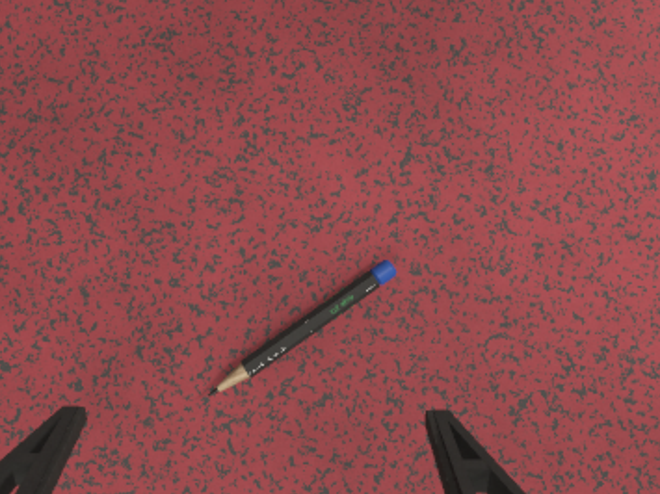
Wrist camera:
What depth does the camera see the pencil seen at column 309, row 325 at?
21.7 cm
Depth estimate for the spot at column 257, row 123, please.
22.3 cm
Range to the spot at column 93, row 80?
21.6 cm
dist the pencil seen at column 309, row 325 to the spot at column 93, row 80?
13.3 cm
